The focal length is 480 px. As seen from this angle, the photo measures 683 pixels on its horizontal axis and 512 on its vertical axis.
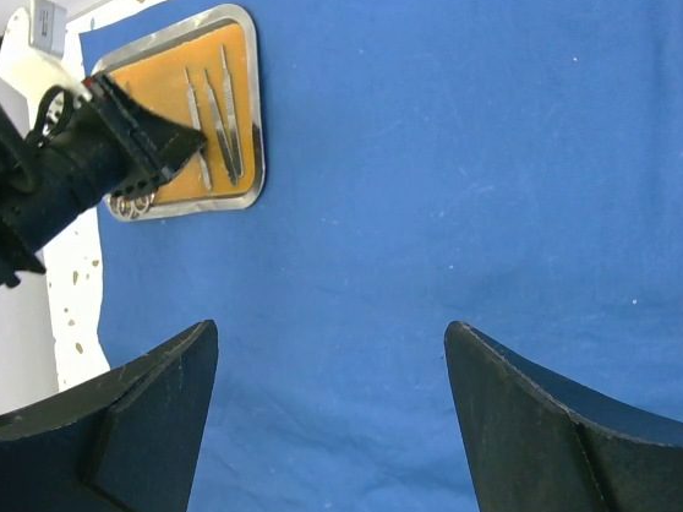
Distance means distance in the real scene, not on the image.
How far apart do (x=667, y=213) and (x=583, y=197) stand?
47 millimetres

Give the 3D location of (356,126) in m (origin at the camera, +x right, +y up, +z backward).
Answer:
(0.012, 0.104, -0.392)

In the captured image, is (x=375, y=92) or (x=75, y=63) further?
(x=75, y=63)

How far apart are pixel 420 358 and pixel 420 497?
118 millimetres

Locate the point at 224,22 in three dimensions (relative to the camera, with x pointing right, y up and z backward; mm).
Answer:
(-109, 218, -454)

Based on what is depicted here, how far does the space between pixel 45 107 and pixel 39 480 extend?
382 millimetres

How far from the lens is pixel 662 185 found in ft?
0.930

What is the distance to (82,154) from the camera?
36.0 centimetres

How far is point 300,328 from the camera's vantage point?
439mm

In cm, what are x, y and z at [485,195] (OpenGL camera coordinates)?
(10.1, 4.2, -34.1)

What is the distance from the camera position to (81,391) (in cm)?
8.9

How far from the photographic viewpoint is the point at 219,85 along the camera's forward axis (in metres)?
0.467

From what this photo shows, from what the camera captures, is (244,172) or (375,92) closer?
(375,92)

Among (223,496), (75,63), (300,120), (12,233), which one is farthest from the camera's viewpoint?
(75,63)

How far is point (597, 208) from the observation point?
0.303 meters

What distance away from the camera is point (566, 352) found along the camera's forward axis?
0.319 meters

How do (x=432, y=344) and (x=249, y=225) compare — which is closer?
(x=432, y=344)

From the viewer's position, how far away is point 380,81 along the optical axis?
14.87 inches

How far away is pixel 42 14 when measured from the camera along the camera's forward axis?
0.345m

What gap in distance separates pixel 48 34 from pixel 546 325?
40.8 centimetres

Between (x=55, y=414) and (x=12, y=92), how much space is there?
0.797 metres

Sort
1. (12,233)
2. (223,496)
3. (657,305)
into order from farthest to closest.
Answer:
(223,496), (12,233), (657,305)

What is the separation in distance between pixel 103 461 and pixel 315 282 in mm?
352
